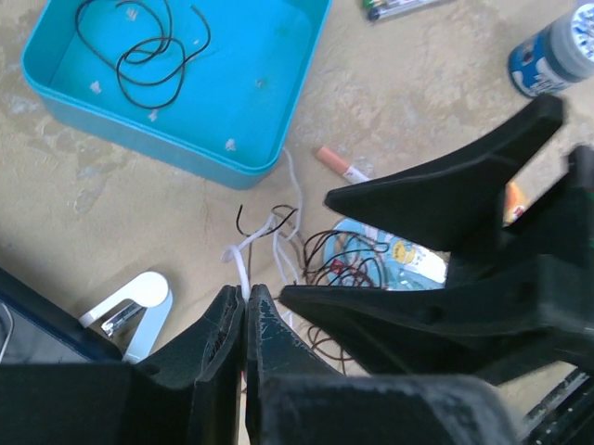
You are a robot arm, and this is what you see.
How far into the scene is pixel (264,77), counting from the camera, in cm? Roughly 35.4cm from the viewpoint.
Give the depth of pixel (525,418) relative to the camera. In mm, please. Roughly 391mm from the viewpoint.
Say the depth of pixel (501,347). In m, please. It's 0.134m away.
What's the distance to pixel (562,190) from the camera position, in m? Roughly 0.162m.
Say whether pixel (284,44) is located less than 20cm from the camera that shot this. no
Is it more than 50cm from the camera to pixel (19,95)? no
